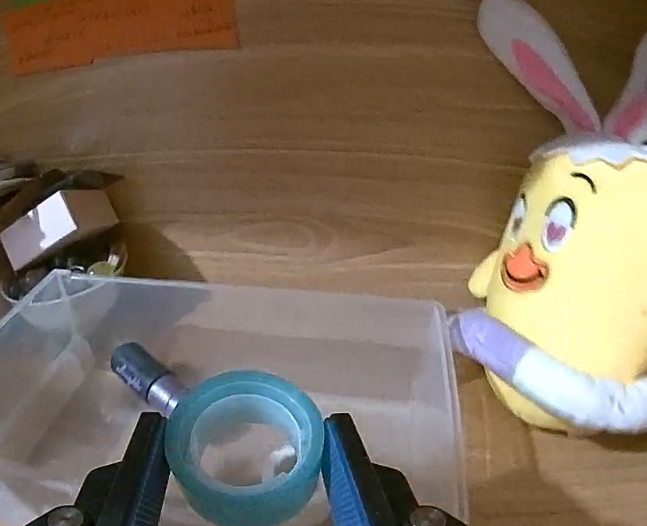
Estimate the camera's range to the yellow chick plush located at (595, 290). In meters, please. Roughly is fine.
0.22 meters.

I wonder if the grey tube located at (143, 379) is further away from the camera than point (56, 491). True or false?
True.

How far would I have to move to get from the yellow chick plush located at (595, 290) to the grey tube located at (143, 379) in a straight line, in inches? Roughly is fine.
11 inches.

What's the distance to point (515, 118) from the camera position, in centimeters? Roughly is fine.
33 centimeters.

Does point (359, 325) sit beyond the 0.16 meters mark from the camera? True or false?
True.

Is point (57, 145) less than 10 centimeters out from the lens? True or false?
False.

